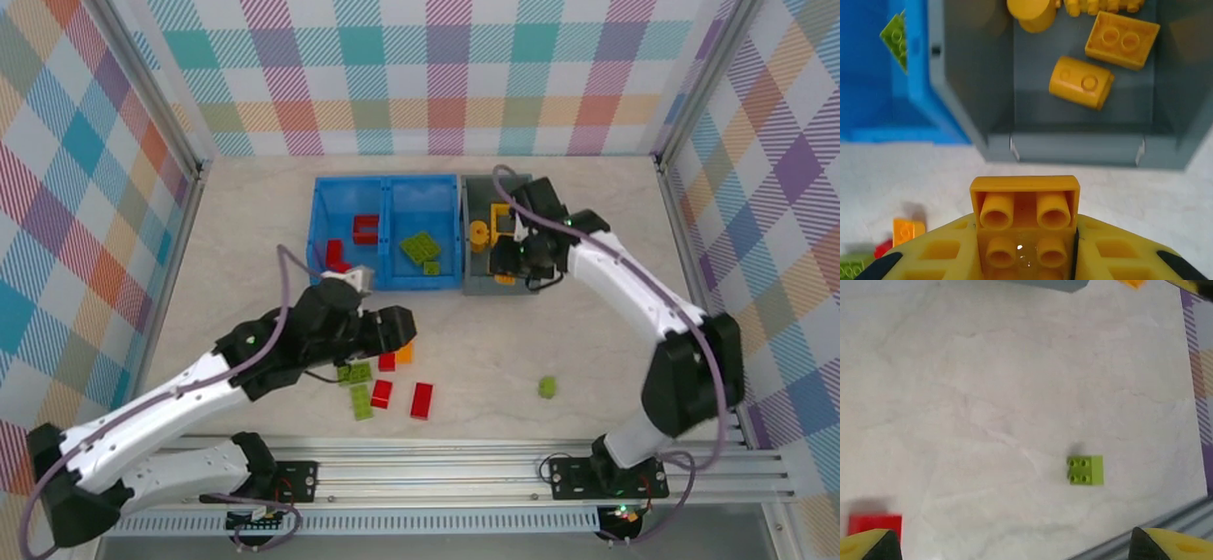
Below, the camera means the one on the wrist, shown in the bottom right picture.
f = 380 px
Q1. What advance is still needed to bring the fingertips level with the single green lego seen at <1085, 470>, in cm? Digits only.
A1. 26.5

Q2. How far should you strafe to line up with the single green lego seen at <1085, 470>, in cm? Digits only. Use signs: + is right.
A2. 7.8

